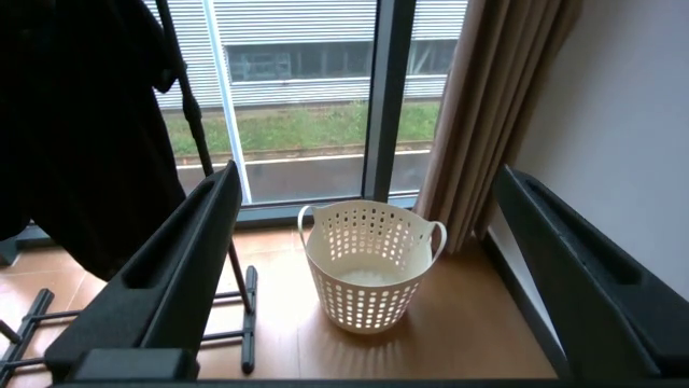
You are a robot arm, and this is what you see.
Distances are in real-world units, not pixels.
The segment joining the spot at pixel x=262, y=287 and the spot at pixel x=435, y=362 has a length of 0.635 m.
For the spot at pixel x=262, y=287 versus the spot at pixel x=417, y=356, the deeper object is the spot at pixel x=262, y=287.
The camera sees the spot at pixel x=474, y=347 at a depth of 1.120 m.
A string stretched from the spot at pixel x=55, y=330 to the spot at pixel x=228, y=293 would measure 0.569 m.
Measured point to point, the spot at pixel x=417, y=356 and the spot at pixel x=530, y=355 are 0.371 m apart.
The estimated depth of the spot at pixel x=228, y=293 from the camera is 1.220 m.
